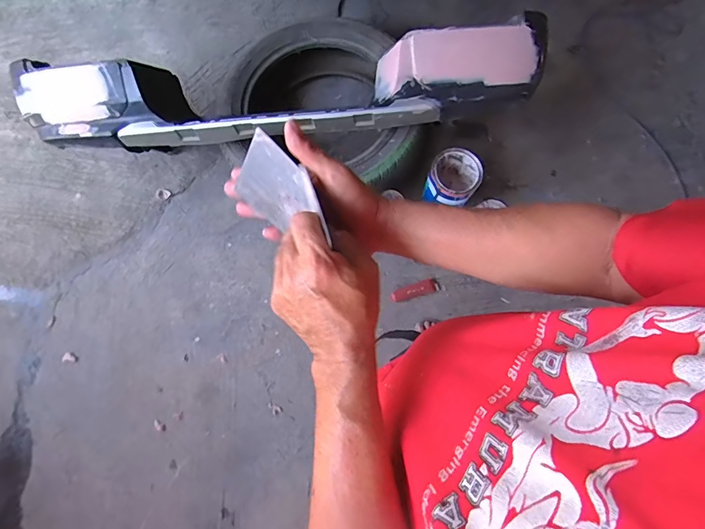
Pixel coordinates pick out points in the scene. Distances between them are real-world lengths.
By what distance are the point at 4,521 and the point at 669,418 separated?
2.19m

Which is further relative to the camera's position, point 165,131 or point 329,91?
point 329,91

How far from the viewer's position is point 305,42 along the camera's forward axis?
170.6 cm

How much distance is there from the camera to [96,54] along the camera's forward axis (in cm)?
213.5

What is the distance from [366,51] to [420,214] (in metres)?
1.54

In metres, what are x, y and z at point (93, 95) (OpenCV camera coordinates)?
(-0.876, -0.573, 1.435)

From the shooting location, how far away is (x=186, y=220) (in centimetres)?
191.8

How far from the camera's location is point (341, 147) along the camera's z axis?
161.1 cm

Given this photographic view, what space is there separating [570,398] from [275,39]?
1785 millimetres

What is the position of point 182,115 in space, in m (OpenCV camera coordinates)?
(-0.647, -0.568, 1.614)

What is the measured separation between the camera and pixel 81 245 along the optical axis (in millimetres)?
1890

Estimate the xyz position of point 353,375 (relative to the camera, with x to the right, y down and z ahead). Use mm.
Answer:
(1, 91, 358)

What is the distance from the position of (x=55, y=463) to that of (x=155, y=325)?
1.967ft

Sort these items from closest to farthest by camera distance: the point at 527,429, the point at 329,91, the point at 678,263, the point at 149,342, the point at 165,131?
the point at 527,429 < the point at 678,263 < the point at 165,131 < the point at 149,342 < the point at 329,91

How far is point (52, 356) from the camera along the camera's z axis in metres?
1.82

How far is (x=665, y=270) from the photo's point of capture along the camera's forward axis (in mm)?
317

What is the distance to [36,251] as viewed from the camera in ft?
6.42

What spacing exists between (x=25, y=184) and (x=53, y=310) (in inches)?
24.68

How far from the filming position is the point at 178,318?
68.76 inches

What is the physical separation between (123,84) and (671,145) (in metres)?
2.63

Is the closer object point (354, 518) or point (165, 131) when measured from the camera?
point (354, 518)

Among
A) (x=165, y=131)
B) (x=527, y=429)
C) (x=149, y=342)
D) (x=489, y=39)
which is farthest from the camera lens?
(x=149, y=342)

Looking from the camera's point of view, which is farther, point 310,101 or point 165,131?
point 310,101
